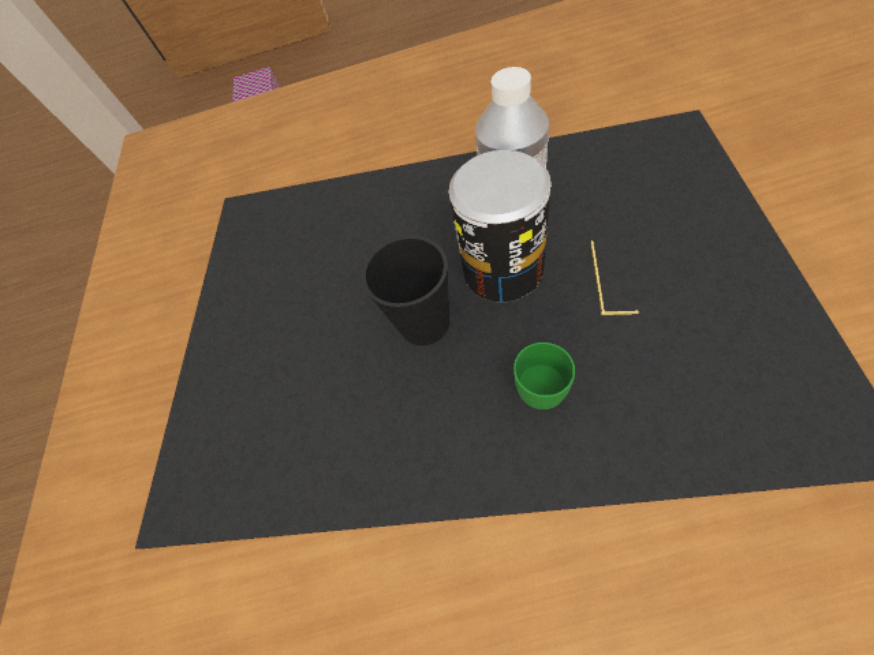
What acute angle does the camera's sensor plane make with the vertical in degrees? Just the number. 59
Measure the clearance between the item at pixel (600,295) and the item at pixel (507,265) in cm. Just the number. 4
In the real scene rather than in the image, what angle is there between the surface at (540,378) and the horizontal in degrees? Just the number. 0
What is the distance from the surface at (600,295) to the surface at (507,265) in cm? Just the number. 10
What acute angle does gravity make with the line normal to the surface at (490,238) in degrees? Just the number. 90
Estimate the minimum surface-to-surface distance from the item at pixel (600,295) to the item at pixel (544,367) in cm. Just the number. 6
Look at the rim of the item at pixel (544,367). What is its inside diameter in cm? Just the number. 4
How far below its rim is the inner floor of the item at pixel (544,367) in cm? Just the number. 3
